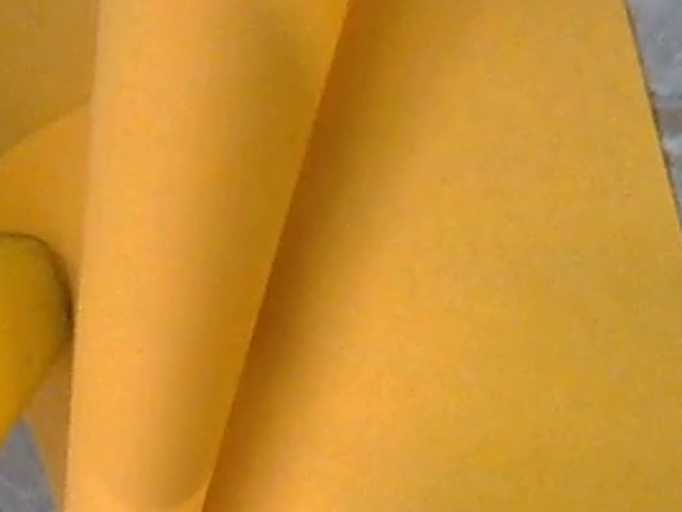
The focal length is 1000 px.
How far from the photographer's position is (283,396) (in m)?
0.10

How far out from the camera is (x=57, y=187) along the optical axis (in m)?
0.12

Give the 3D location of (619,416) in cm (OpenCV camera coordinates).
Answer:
(2.3, 1.3, 8.3)

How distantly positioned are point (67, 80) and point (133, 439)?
4.3 cm

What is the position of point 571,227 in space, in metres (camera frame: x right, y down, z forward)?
(0.019, -0.002, 0.081)

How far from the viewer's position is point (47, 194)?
120 mm

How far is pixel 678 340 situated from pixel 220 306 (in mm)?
43

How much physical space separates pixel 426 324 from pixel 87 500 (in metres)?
0.05

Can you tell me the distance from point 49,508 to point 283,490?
0.05m

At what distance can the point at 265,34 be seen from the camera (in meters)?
0.09

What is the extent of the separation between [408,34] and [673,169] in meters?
0.03

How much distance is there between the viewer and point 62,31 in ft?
0.38

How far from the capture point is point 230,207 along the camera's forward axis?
0.09 meters

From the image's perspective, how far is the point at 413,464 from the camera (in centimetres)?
9.8

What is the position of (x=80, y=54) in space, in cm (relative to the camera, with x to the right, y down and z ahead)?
(-3.0, -2.3, 11.4)

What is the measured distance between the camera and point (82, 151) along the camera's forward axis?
0.12m

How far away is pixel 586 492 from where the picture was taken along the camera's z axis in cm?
8.7
